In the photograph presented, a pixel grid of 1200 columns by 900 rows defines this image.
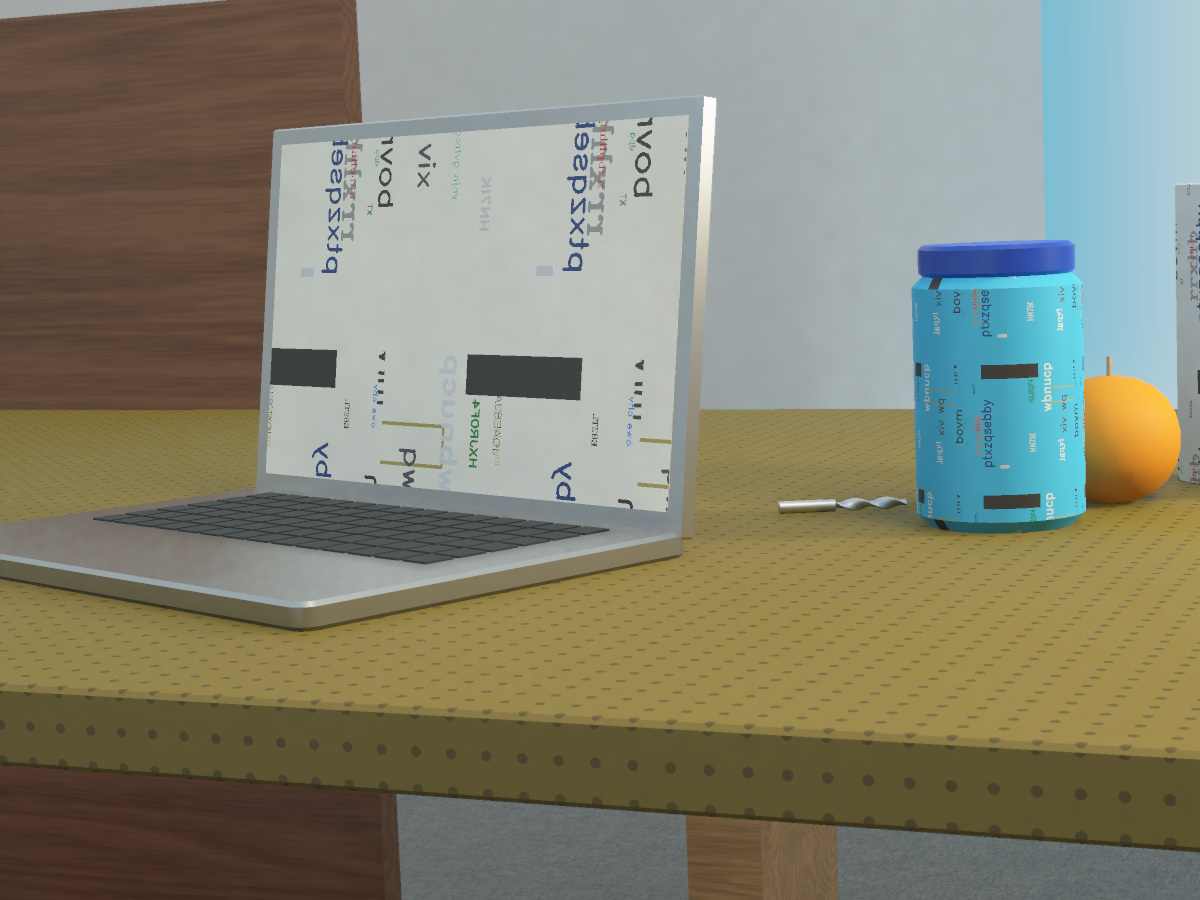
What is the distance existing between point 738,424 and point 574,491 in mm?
553

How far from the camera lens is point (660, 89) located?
5430 millimetres

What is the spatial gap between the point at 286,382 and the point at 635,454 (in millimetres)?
273

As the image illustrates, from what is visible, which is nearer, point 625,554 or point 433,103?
point 625,554

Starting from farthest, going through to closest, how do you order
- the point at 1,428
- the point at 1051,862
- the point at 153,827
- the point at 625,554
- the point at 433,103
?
the point at 433,103
the point at 1051,862
the point at 153,827
the point at 1,428
the point at 625,554

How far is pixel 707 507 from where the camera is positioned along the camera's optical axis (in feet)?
3.95

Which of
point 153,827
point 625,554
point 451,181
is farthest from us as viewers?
point 153,827

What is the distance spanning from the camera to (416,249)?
117.5cm

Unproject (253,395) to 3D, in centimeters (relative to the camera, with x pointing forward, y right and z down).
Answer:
(227.7, -34.7, -5.5)

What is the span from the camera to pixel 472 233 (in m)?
1.14

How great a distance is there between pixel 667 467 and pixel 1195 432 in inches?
13.12

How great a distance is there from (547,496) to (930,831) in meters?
0.44

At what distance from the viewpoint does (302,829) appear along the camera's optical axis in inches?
91.12

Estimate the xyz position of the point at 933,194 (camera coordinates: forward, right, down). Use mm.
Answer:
(6159, 904, -692)

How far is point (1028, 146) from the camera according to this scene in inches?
253.51

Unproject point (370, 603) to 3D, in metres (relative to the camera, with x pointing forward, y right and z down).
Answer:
(0.912, -0.092, 0.062)

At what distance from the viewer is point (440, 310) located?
1160 millimetres

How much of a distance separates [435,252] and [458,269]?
0.068ft

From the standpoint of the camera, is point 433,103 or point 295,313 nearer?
point 295,313

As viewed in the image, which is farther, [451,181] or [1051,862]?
[1051,862]

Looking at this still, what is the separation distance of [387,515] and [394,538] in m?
0.08

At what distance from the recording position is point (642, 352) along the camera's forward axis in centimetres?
105.6

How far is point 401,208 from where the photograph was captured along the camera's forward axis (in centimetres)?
118.4
